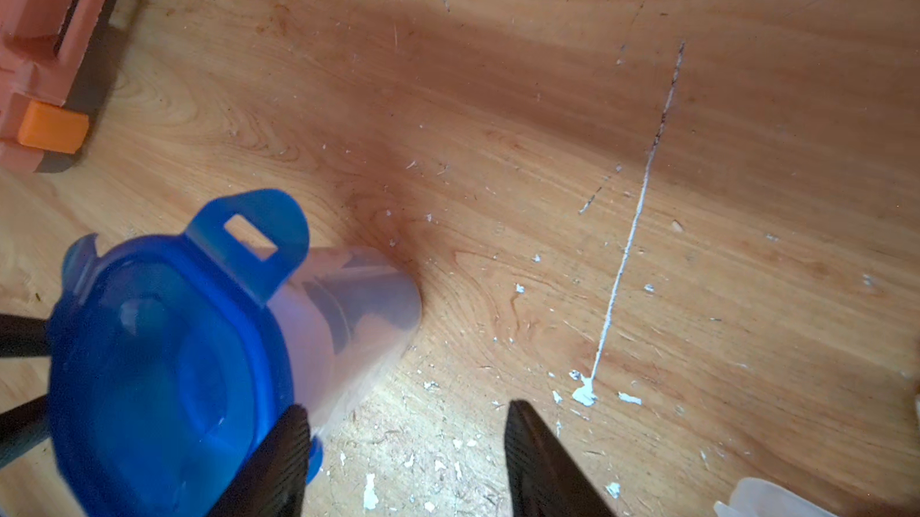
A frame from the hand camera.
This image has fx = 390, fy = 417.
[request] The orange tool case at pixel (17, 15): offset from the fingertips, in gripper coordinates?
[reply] Left by 30.2 cm, up by 7.5 cm, forward by 26.0 cm.
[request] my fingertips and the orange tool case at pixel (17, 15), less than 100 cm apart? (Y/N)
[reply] Y.
